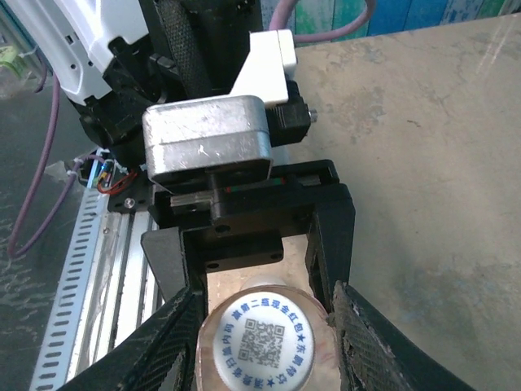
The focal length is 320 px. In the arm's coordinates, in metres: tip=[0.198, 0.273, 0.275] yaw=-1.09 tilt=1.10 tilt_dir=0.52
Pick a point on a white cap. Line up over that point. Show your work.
White cap: pixel (263, 340)
Where the gripper would land: (265, 303)
Gap right in the image ~ -0.001 m
Gap up in the image ~ -0.011 m
Image right, in the arm's axes = (cos(yaw), sin(yaw)) = (cos(-1.09), sin(-1.09)) = (0.462, -0.887)
Image up, in the arm's axes = (-sin(yaw), cos(yaw)) = (0.887, 0.462)
Move = gap right * image right + gap up * image up = -0.001 * (0.462, -0.887) + (-0.011) * (0.887, 0.462) = (-0.010, -0.004) m
Target = tip + move = (0.198, 0.273) + (-0.010, -0.004) = (0.188, 0.269) m
Length of the move = sqrt((-0.010)**2 + (-0.004)**2) = 0.011 m
Lined up to begin with (within 0.02 m)? 0.011 < 0.02, so yes
